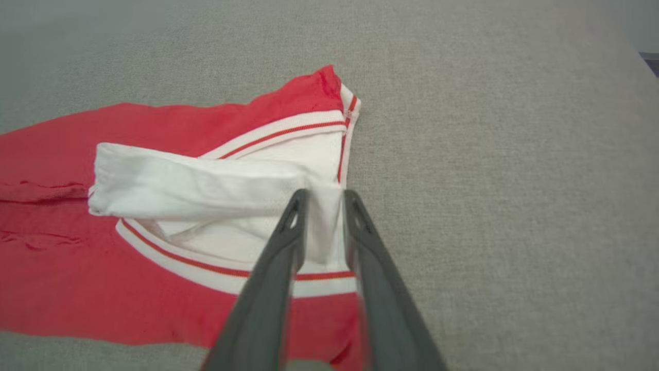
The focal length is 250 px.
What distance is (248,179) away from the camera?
0.122 meters

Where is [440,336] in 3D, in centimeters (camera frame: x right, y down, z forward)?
(6.1, 8.4, 13.4)

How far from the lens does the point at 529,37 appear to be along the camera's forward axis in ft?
0.714

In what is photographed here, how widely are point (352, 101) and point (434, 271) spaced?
0.120m

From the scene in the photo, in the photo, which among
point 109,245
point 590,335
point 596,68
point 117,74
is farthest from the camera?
point 117,74

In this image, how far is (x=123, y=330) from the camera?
138 mm

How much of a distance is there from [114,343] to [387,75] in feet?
0.859

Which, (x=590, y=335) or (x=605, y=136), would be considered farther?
(x=605, y=136)

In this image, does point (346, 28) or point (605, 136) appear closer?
point (605, 136)

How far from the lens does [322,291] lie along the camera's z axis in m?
0.131

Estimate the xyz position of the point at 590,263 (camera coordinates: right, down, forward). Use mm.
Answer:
(154, 48, 140)

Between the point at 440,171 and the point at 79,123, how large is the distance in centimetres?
26.9

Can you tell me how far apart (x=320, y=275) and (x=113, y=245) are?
13.5 centimetres

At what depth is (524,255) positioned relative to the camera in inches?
5.70

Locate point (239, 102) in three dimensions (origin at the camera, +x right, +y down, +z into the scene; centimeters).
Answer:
(-7.1, -6.4, 20.2)

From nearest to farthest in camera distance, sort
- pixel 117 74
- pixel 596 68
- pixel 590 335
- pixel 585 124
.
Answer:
1. pixel 590 335
2. pixel 585 124
3. pixel 596 68
4. pixel 117 74

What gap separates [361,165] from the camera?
0.173 m

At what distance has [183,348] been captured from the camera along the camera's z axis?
140 mm

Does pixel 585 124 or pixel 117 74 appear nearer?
pixel 585 124

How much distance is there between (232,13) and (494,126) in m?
0.279

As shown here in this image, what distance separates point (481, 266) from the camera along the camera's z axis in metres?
0.145

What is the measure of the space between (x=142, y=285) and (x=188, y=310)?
3.4 centimetres

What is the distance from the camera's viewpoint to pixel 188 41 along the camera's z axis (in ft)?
0.817
